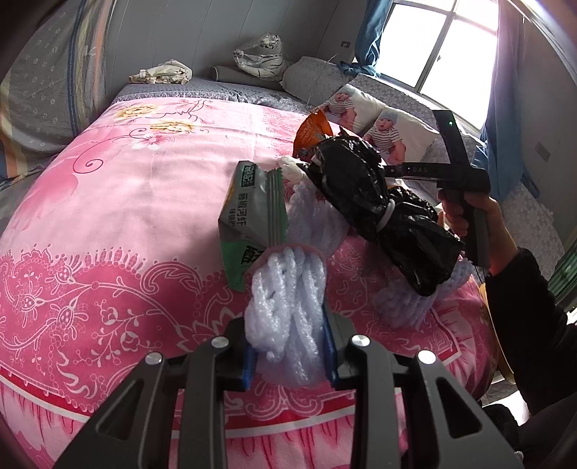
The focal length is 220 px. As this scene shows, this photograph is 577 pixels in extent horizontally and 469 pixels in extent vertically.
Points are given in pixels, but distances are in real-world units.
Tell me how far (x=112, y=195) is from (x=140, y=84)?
1648 millimetres

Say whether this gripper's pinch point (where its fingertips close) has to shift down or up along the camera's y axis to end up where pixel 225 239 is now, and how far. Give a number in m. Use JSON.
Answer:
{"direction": "up", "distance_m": 0.039}

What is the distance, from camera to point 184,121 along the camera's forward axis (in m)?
0.337

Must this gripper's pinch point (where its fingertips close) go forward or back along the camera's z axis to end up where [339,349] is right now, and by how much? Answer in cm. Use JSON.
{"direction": "back", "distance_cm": 5.6}

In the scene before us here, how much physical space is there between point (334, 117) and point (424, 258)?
4.581ft

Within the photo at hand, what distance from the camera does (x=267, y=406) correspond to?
0.100m

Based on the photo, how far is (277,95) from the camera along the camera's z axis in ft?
4.996

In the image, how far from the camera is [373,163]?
0.143 metres

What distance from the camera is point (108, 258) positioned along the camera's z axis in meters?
0.131

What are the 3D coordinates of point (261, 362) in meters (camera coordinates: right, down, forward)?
(-0.011, 0.048, 0.082)

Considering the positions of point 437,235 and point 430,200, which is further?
point 430,200

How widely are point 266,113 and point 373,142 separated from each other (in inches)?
34.69

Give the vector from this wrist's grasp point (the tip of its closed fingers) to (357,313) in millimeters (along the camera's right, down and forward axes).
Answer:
(57, 21, 40)

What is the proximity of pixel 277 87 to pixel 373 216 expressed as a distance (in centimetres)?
230.6

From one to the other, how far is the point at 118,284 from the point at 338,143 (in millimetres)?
186

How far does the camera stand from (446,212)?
0.826ft

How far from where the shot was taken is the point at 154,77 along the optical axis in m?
1.041

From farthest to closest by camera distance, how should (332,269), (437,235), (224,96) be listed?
(224,96), (332,269), (437,235)

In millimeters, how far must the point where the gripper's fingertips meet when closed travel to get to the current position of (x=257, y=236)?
45

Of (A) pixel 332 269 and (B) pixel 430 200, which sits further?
(B) pixel 430 200

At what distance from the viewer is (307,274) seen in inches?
4.25

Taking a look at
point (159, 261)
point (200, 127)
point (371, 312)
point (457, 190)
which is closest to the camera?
point (159, 261)

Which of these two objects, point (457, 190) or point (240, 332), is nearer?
point (240, 332)

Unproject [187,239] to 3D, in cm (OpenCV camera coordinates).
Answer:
(-8.5, -0.5, 17.2)

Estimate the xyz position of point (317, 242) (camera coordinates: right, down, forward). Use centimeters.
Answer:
(1.8, -0.2, 13.8)

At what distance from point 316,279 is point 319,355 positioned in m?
0.039

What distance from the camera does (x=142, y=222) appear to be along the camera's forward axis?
0.166 meters
